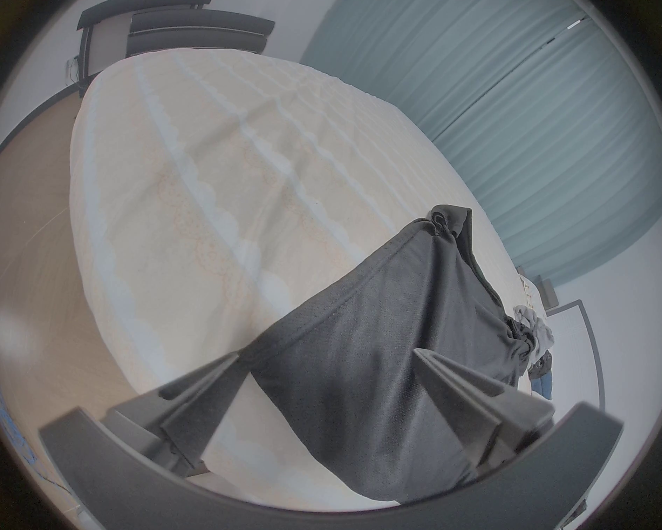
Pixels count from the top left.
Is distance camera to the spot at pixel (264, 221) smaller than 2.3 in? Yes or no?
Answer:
No
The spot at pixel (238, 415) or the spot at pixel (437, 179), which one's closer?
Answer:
The spot at pixel (238, 415)
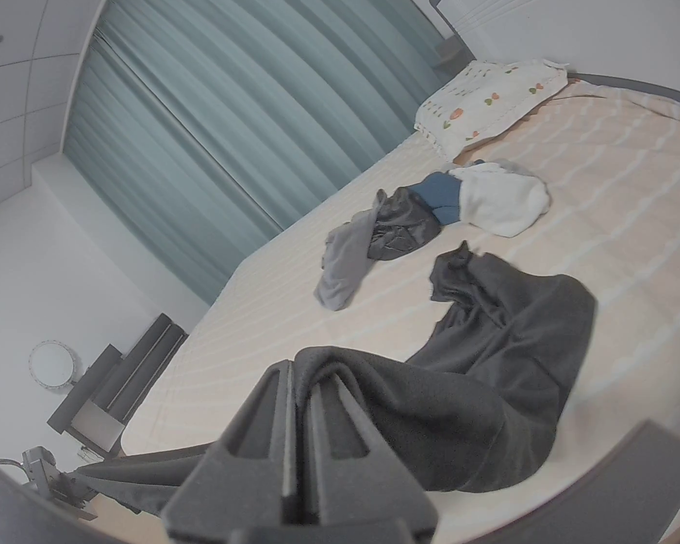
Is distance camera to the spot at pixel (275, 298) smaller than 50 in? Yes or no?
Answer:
Yes
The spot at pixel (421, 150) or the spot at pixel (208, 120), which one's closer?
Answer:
The spot at pixel (421, 150)
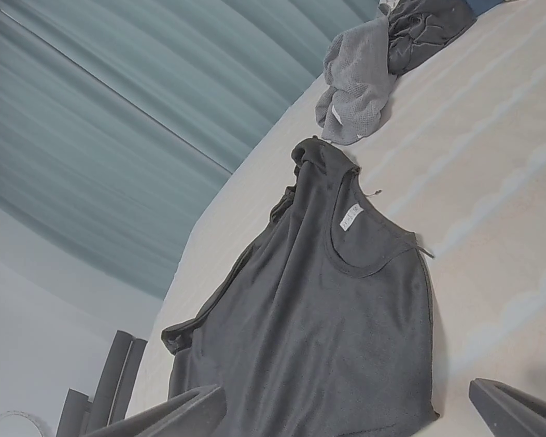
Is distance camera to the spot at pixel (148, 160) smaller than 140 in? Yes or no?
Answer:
Yes
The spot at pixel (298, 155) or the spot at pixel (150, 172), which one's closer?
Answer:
The spot at pixel (298, 155)
